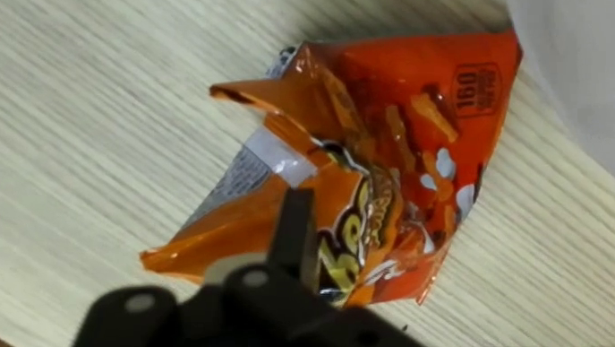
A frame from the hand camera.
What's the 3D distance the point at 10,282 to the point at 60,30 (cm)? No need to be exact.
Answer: 12
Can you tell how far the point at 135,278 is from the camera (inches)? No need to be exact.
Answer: 11
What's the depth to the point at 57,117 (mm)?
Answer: 255
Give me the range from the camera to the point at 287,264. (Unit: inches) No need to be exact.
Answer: 5
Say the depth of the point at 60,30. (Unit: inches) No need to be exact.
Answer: 9
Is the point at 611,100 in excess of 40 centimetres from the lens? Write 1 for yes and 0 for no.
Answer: 0
